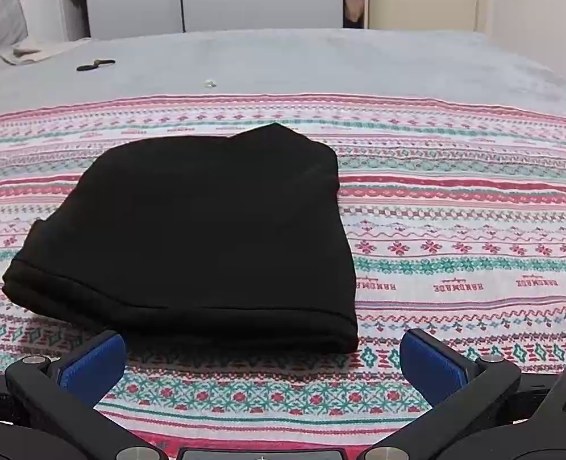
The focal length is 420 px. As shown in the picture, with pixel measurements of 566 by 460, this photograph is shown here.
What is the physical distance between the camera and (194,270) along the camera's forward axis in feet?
0.887

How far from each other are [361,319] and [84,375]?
0.206 meters

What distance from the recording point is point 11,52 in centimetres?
135.6

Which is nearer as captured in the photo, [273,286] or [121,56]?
[273,286]

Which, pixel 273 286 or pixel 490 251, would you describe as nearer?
pixel 273 286

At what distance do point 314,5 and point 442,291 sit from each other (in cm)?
203.7

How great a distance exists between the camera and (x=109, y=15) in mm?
2035

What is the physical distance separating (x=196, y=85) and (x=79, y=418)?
78.4cm

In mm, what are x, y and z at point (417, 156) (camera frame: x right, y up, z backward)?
(157, 86, -475)

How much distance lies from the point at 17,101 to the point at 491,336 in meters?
1.015

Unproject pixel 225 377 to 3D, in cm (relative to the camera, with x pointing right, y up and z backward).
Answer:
(-3.3, -8.7, -23.8)

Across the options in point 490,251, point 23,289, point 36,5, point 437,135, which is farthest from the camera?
point 36,5

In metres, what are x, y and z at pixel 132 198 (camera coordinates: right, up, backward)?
(-0.126, 0.027, -0.342)

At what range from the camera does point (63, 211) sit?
0.323 m

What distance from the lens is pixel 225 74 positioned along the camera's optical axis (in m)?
0.826

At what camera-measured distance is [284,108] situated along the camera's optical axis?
2.032 feet

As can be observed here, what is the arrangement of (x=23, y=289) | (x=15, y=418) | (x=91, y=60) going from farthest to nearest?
(x=91, y=60) → (x=23, y=289) → (x=15, y=418)

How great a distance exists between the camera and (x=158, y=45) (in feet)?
3.998

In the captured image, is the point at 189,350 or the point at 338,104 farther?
the point at 338,104

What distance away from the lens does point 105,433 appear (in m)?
0.061

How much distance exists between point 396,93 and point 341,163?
32.2cm

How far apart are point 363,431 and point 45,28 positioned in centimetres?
242.5

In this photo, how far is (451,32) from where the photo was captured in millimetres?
1365
